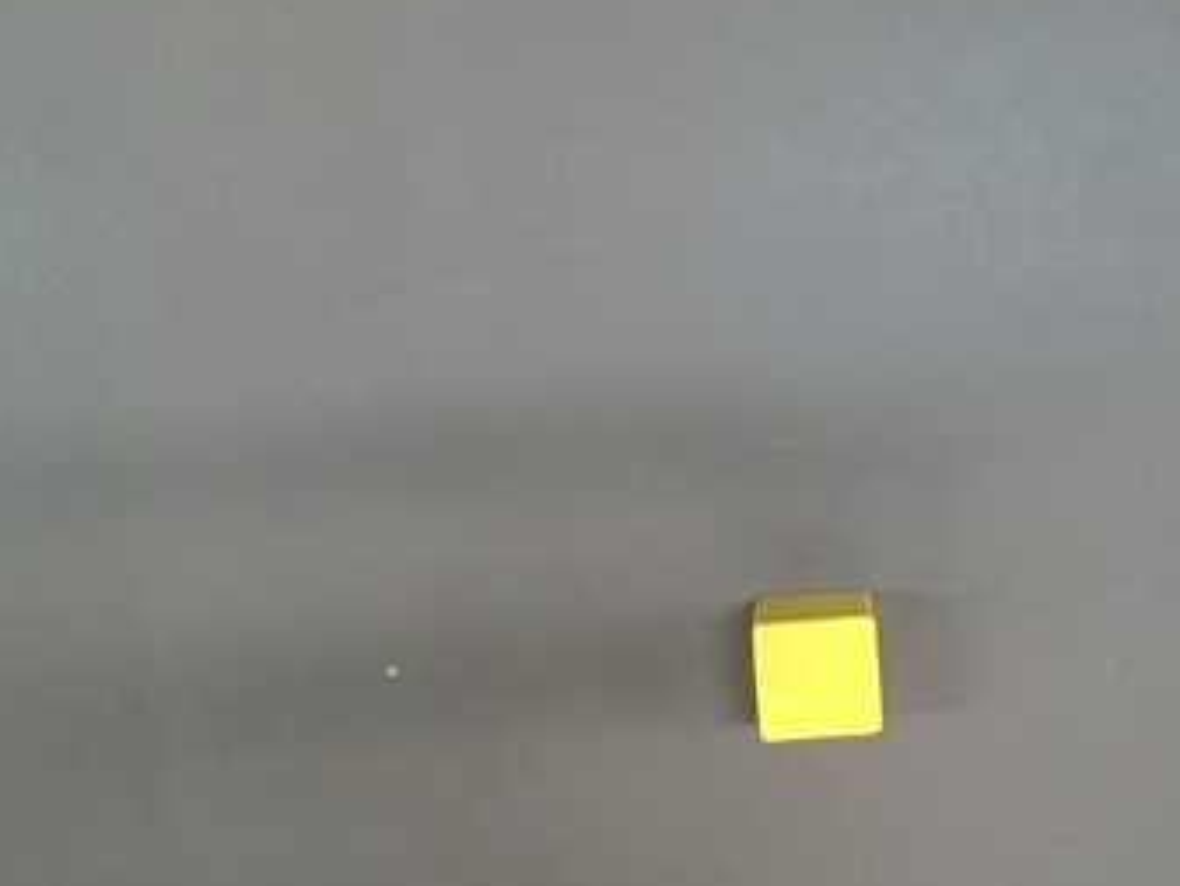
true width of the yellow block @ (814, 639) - 4.9 cm
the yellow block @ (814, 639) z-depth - 54.2 cm
